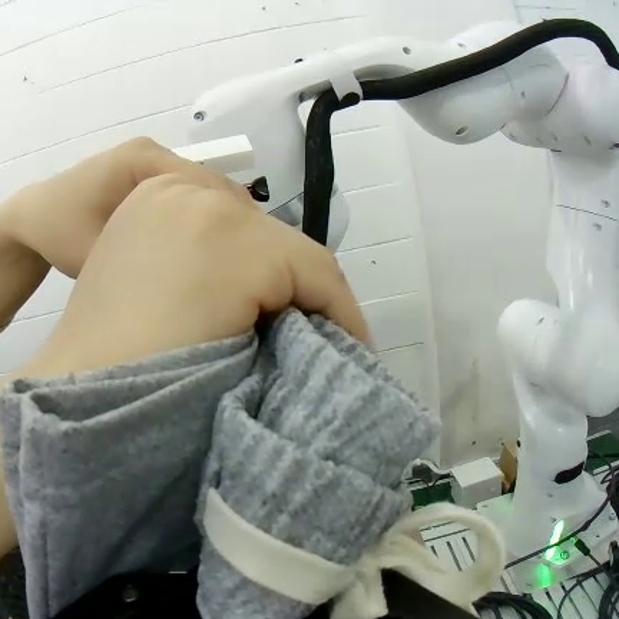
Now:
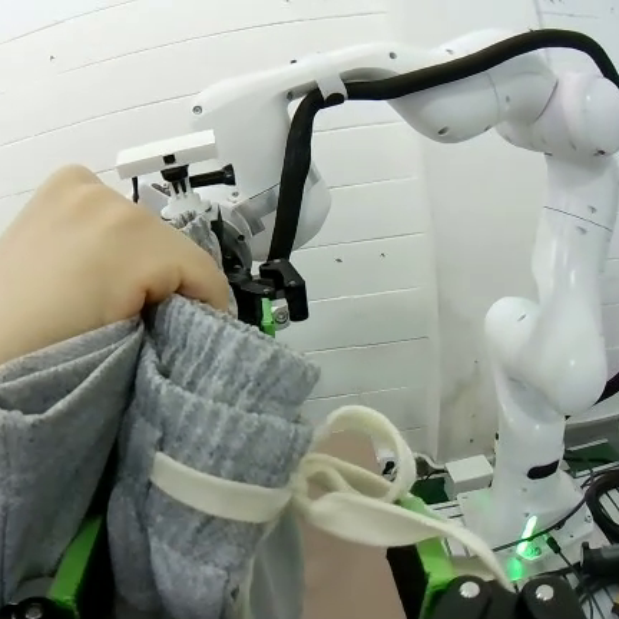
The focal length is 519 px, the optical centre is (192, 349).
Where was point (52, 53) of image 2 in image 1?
[25, 74]
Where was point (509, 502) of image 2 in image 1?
[534, 509]
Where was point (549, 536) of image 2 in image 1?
[577, 539]
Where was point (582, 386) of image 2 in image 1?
[611, 386]
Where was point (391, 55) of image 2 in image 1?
[405, 50]
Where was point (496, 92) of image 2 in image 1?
[512, 87]
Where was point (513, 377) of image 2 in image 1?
[534, 382]
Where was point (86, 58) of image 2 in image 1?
[61, 77]
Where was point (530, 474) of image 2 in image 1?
[557, 480]
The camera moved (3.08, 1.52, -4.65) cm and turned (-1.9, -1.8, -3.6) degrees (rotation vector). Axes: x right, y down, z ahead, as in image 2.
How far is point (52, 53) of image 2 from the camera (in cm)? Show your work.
Same point in image 1: (25, 74)
Lens distortion: too large to triangulate
Estimated depth ≈ 159.1 cm
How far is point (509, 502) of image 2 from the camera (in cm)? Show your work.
Same point in image 1: (534, 509)
Lens distortion: too large to triangulate
Estimated depth ≈ 67.0 cm
